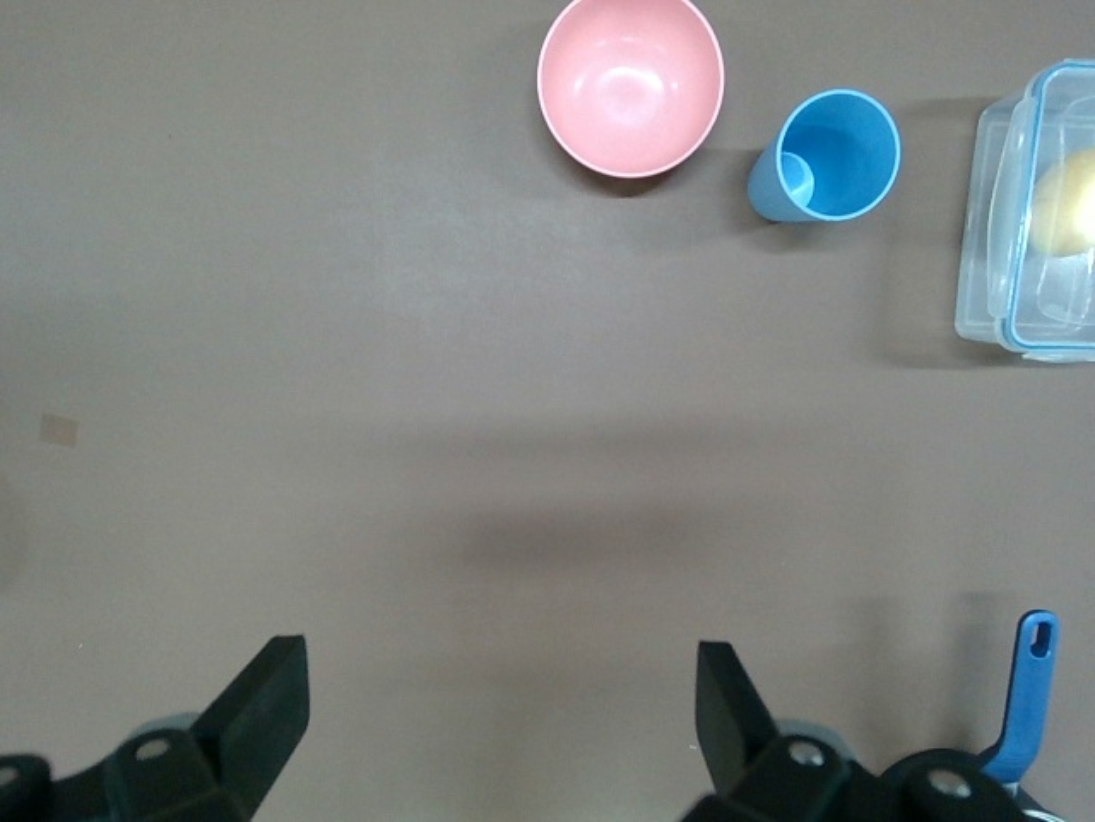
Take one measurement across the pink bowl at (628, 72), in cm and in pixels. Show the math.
Actual size ≈ 13.5 cm
Opposite edges: (538, 89), (722, 89)
Apparent size = 722 − 538 = 184 px
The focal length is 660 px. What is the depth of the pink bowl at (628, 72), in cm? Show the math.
Depth = focal length × actual size ÷ apparent size = 660 × 13.5 ÷ 184 = 48.4 cm
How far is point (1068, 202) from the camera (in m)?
0.497
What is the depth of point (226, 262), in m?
0.538
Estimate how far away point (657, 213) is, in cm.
54.0
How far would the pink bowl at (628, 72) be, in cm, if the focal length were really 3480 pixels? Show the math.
Depth = focal length × actual size ÷ apparent size = 3480 × 13.5 ÷ 184 = 255.3 cm
